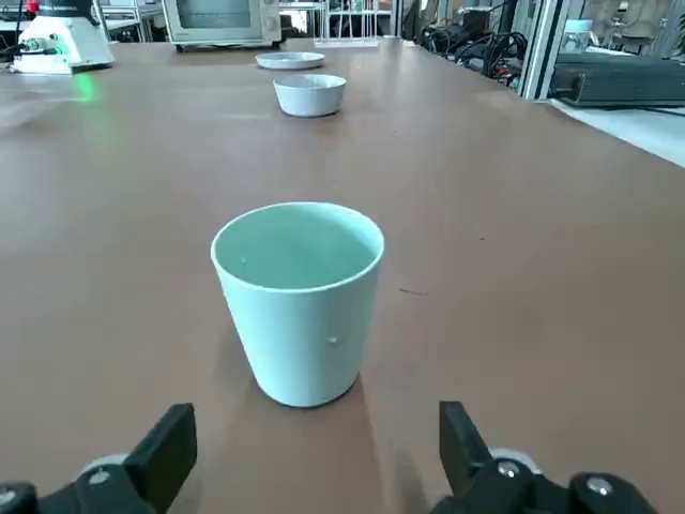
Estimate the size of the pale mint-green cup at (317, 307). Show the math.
Actual size ≈ 10.0 cm
Endpoints: (282, 204), (346, 390)
Apparent size = sqrt((346 - 282)^2 + (390 - 204)^2) = 197 px
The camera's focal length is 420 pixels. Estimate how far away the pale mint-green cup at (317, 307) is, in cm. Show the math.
Depth = focal length * actual size / apparent size = 420 * 10.0 / 197 = 21.3 cm
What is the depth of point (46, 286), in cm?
29.1
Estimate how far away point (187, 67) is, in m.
1.074
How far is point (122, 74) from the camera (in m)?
0.996
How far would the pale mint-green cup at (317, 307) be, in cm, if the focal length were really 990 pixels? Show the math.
Depth = focal length * actual size / apparent size = 990 * 10.0 / 197 = 50.3 cm
